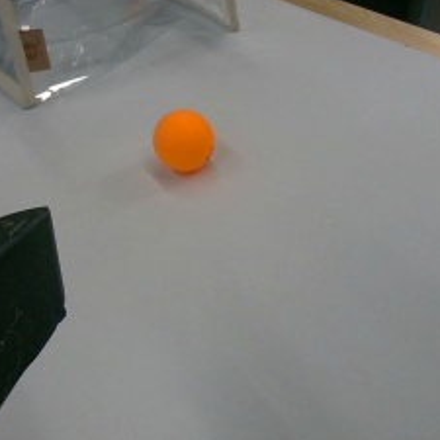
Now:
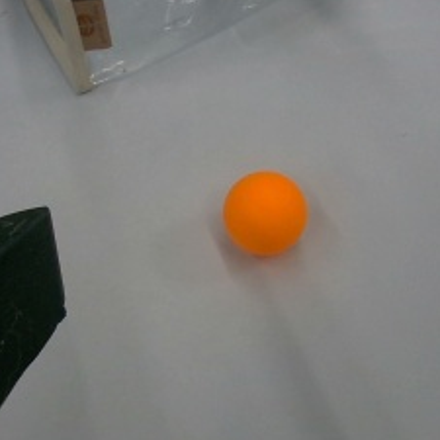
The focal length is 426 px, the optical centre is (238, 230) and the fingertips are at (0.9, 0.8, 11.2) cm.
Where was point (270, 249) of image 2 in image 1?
[189, 165]
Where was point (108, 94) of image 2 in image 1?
[50, 107]
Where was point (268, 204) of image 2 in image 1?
[184, 128]
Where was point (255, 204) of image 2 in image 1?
[173, 129]
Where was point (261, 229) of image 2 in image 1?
[181, 145]
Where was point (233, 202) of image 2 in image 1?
[159, 133]
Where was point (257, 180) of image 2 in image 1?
[174, 115]
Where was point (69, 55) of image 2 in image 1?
[15, 81]
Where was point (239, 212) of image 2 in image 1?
[164, 137]
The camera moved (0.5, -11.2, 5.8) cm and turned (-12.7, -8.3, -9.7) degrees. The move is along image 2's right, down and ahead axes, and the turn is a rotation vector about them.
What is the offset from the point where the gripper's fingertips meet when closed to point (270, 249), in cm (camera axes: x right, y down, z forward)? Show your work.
Same point in image 1: (189, 165)
Lens distortion: small
With the camera's turn undone = (189, 165) rotated by (12.7, 8.3, 9.7) degrees = (270, 61)
Parallax in y = 61 − 249 = -188 px
Pixels from centre = 61 − 230 = -169 px
Depth = (focal length × move down − pixels from centre × move ahead) ÷ parallax = (426 × (-11.2) − (-169) × 5.8) ÷ (-188) = (-4771.2 − (-980.2)) ÷ (-188) = -3791 ÷ (-188) = 20.2 cm
Right of the camera = (x − centre x) × depth ÷ focal length = (270 − 238) × 20.2 ÷ 426 = 1.5 cm
Down from the camera = (y − centre y) × depth ÷ focal length = (249 − 230) × 20.2 ÷ 426 = 0.9 cm
From the fingertips = (right, down, depth) − fingertips = (1.5, 0.9, 20.2) − (0.9, 0.8, 11.2) = (0.6, 0.1, 9.0) cm
Between the fingers? no
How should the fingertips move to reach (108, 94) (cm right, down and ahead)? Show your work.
Same point in image 1: (50, 107)
Lens distortion: small
With the camera's turn undone = (50, 107) rotated by (12.7, 8.3, 9.7) degrees = (137, -22)
Parallax in y = -22 − 94 = -116 px
Pixels from centre = -22 − 230 = -252 px
Depth = (focal length × move down − pixels from centre × move ahead) ÷ parallax = (426 × (-11.2) − (-252) × 5.8) ÷ (-116) = (-4771.2 − (-1461.6)) ÷ (-116) = -3309.6 ÷ (-116) = 28.5 cm
Right of the camera = (x − centre x) × depth ÷ focal length = (108 − 238) × 28.5 ÷ 426 = -8.7 cm
Down from the camera = (y − centre y) × depth ÷ focal length = (94 − 230) × 28.5 ÷ 426 = -9.1 cm
From the fingertips = (right, down, depth) − fingertips = (-8.7, -9.1, 28.5) − (0.9, 0.8, 11.2) = (-9.6, -9.9, 17.3) cm
Between the fingers? no
